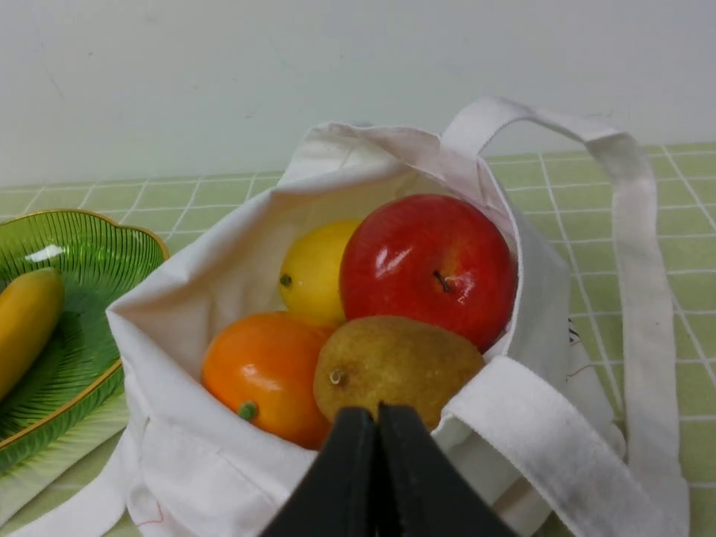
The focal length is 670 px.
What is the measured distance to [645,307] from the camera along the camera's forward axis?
35.6cm

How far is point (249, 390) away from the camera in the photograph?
0.26m

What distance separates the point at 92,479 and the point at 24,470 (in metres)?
0.03

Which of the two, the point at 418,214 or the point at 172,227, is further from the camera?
the point at 172,227

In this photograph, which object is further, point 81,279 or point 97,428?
point 81,279

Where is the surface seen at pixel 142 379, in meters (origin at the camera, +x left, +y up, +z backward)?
(0.085, -0.044, -0.267)

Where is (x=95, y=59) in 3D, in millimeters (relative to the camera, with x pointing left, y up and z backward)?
(216, 172, -561)

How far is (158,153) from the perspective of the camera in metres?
0.61

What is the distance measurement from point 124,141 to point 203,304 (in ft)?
1.08

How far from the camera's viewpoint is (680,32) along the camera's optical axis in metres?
0.53

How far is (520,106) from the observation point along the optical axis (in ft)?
1.01

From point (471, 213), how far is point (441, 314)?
0.05 metres

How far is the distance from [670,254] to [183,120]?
40.2 centimetres

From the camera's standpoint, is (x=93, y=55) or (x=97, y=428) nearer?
(x=97, y=428)

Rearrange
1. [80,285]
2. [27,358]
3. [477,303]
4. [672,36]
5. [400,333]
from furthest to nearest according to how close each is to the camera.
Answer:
[672,36] > [80,285] > [27,358] > [477,303] > [400,333]

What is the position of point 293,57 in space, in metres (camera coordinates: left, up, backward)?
(0.052, 0.171, -0.552)

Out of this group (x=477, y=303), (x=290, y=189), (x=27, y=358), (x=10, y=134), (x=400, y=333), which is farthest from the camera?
(x=10, y=134)

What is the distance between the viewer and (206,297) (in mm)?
331

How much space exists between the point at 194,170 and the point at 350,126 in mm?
310

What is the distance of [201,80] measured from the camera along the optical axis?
0.57 m

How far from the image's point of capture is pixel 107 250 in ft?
1.51

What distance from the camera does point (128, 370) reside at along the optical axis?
275 mm

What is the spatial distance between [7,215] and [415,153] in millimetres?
420
